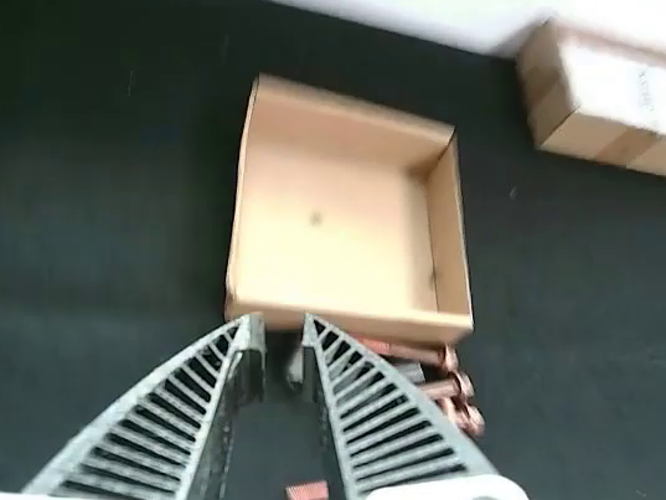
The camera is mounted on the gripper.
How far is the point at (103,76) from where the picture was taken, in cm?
38.0 cm.
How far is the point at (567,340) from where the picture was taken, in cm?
41.7 cm.
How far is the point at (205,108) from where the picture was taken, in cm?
39.7 cm.
